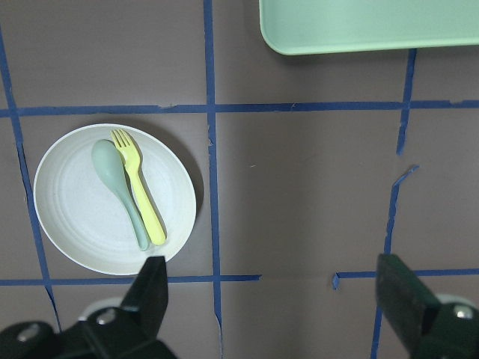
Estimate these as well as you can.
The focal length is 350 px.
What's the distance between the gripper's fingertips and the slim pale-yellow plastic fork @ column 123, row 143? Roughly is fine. 32 cm.
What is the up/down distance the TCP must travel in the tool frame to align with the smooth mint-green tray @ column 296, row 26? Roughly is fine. Up by 16 cm.
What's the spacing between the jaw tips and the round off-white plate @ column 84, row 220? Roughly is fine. 37 cm.
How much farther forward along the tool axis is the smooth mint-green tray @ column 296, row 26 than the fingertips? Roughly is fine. 28 cm.
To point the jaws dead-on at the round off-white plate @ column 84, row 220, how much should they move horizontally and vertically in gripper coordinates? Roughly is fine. Left by 23 cm, down by 8 cm.
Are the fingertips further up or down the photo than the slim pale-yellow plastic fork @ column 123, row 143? Down.
